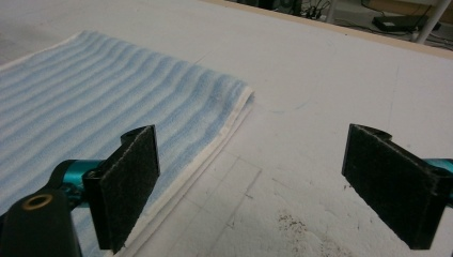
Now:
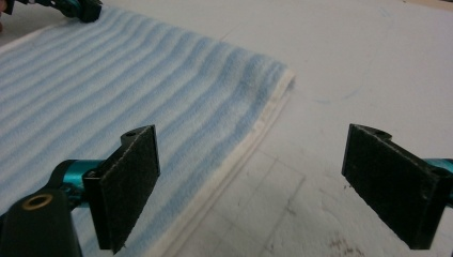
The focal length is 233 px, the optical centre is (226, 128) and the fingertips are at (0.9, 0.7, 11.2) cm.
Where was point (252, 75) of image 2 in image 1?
[219, 91]
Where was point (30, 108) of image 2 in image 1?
[23, 120]
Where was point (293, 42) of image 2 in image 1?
[255, 65]
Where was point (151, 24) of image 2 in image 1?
[134, 49]
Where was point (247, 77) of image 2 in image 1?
[215, 93]
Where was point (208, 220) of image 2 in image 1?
[181, 205]
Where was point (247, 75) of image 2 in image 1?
[215, 91]
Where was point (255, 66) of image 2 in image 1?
[222, 84]
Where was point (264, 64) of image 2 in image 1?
[229, 82]
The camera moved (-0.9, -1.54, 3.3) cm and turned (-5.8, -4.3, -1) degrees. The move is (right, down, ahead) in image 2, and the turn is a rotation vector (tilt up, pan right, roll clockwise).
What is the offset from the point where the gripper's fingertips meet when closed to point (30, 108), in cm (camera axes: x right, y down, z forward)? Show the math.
In image 1: (23, 120)
Lens distortion: small
Corrected for the turn = (23, 120) rotated by (5.8, 4.3, 1) degrees = (51, 94)
Disparity in x = 51 - 30 = 21 px
Pixels from centre = 51 - 226 = -175 px
Depth = (focal length * move right - pixels from centre * move ahead) / disparity = (233 * (-0.9) - (-175) * 3.3) / 21 = (-209.7 - (-577.5)) / 21 = 367.8 / 21 = 17.5 cm
Right of the camera: about -14.9 cm
Down from the camera: about -1.5 cm
Offset = (right, down, depth) - fingertips = (-14.9, -1.5, 17.5) - (0.9, 0.7, 11.2) = (-15.8, -2.2, 6.3) cm
Between the fingers? no
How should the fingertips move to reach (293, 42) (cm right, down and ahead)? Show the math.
In image 1: (255, 65)
Lens distortion: small
Corrected for the turn = (255, 65) rotated by (5.8, 4.3, 1) degrees = (276, 39)
Disparity in x = 276 - 293 = -17 px
Pixels from centre = 276 - 226 = 50 px
Depth = (focal length * move right - pixels from centre * move ahead) / disparity = (233 * (-0.9) - 50 * 3.3) / (-17) = (-209.7 - 165) / (-17) = -374.7 / (-17) = 22.0 cm
Right of the camera = (x - centre x) * depth / focal length = (293 - 226) * 22.0 / 233 = 6.3 cm
Down from the camera = (y - centre y) * depth / focal length = (42 - 128) * 22.0 / 233 = -8.1 cm
Offset = (right, down, depth) - fingertips = (6.3, -8.1, 22.0) - (0.9, 0.7, 11.2) = (5.4, -8.8, 10.8) cm
Between the fingers? no
